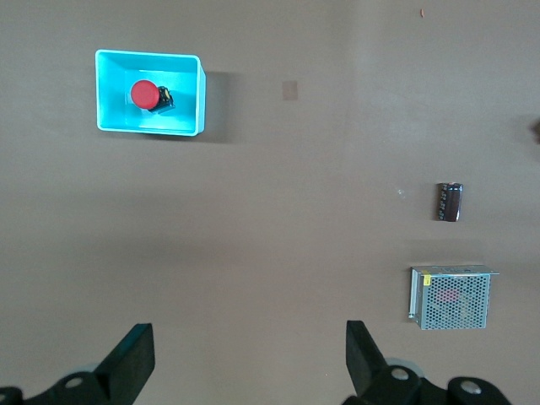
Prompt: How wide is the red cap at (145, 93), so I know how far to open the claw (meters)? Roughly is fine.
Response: 0.04 meters.

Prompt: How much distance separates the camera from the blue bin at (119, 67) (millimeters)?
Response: 498 millimeters.

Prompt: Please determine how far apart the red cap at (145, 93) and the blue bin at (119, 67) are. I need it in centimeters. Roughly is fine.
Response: 10 centimeters.

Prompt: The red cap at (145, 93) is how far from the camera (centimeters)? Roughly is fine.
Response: 45 centimeters.

